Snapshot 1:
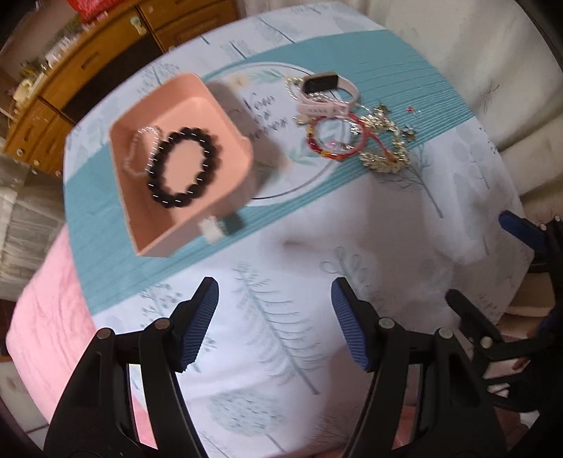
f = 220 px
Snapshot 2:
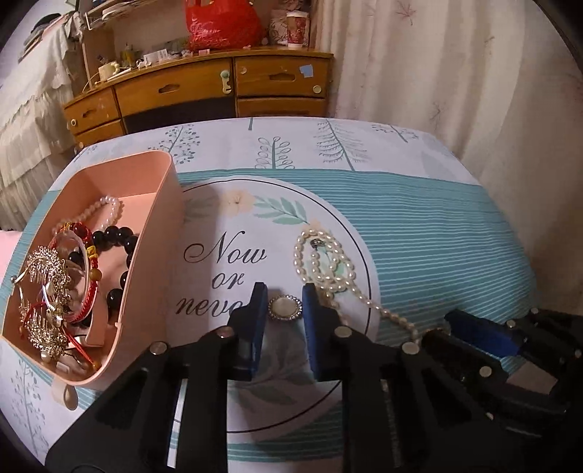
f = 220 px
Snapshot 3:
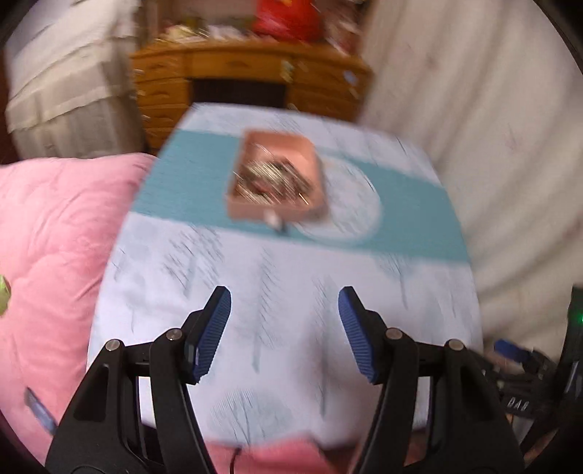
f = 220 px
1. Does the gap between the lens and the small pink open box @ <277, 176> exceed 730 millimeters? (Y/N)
N
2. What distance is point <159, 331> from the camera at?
231 millimeters
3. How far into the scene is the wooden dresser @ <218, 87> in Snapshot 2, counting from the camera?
665 millimeters
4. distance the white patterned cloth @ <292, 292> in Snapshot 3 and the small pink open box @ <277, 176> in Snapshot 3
171 millimeters
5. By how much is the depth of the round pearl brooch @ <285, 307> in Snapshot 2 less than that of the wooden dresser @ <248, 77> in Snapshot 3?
732 millimeters
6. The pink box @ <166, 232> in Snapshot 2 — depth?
131 millimeters
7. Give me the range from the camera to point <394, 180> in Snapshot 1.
201 millimeters
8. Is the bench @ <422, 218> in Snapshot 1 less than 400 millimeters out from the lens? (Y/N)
Y
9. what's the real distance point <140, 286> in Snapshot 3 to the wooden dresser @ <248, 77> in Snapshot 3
989 millimeters
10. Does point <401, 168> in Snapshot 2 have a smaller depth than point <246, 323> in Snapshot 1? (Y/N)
N
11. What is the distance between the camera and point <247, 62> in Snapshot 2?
608 millimeters
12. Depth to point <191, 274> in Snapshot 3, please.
279 millimeters
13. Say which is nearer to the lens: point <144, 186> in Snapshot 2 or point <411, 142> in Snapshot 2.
point <144, 186> in Snapshot 2
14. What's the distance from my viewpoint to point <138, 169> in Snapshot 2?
165 millimeters
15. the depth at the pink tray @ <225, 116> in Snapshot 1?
174 millimeters
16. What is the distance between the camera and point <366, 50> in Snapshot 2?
418 millimeters
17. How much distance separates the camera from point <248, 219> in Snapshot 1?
204 millimeters
